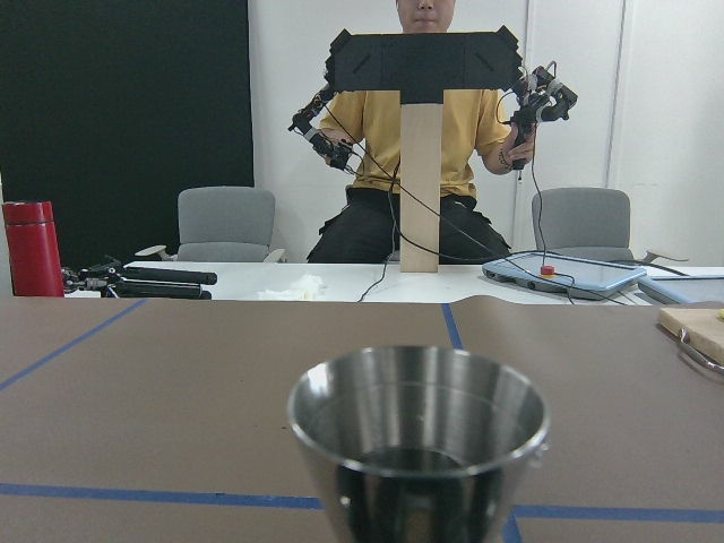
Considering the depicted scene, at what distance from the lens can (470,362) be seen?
0.31m

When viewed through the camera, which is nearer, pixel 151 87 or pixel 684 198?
pixel 151 87

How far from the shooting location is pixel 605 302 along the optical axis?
40.69 inches

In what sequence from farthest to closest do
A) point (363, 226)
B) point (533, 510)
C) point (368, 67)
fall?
point (363, 226) > point (368, 67) > point (533, 510)

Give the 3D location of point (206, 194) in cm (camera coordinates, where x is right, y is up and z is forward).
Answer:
(-68.0, 35.0, 229.0)

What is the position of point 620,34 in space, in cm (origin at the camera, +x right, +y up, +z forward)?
(114.3, 106.5, 232.4)

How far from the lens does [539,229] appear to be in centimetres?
211.8

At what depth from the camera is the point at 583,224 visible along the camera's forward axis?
216.1 cm

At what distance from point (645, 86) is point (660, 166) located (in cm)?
37.3

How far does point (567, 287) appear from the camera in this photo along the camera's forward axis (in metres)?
1.06

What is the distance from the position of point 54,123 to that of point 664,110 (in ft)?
9.01

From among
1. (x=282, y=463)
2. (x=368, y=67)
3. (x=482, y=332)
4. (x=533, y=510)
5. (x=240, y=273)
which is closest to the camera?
(x=533, y=510)

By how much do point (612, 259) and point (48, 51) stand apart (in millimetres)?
2545

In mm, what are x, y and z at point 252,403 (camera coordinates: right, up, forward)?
(-89, -104, 425)

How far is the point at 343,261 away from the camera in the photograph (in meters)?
1.49

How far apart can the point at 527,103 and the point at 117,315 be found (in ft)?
3.33

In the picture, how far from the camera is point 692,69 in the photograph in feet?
7.71

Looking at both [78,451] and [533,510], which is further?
[78,451]

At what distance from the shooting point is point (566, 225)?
7.070ft

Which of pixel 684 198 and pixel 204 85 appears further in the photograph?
pixel 684 198

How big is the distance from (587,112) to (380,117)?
124.6 cm

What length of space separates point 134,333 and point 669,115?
8.457 feet

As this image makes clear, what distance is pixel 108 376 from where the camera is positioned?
18.78 inches
